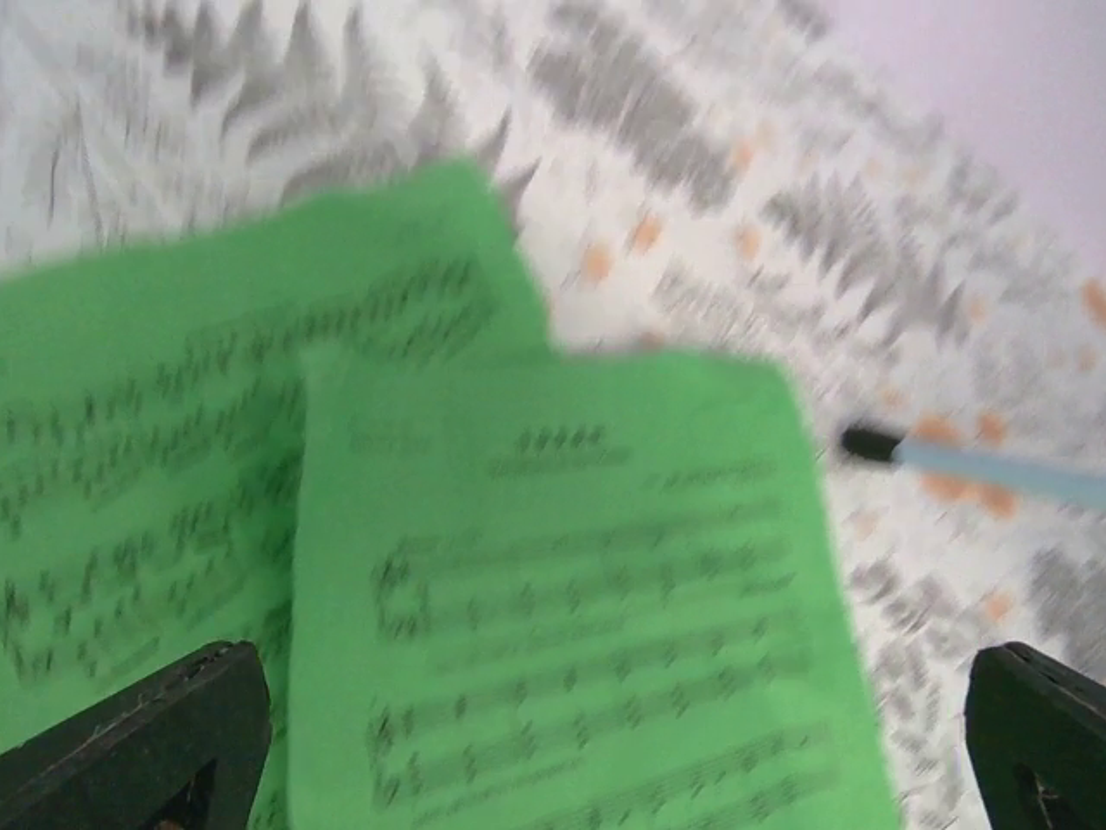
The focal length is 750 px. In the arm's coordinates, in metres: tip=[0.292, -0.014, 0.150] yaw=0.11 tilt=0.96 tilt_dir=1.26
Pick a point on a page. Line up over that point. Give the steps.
Page: at (578, 666)
Spot straight below the gripper: (360, 713)
Error right in the picture ~ 0.070 m
Error up in the picture ~ 0.015 m
Picture right, in the arm's axes = (cos(yaw), sin(yaw)) = (cos(0.11), sin(0.11)) = (0.994, 0.110)
Picture up, in the arm's axes = (-sin(yaw), cos(yaw)) = (-0.110, 0.994)
Move = error right * picture right + error up * picture up = 0.070 * (0.994, 0.110) + 0.015 * (-0.110, 0.994) = (0.068, 0.023) m
Goal = tip + move = (0.292, -0.014) + (0.068, 0.023) = (0.360, 0.009) m
Distance to move = sqrt(0.068**2 + 0.023**2) = 0.072 m
Lined up to begin with (within 0.02 m)? 0.072 >= 0.02, so no
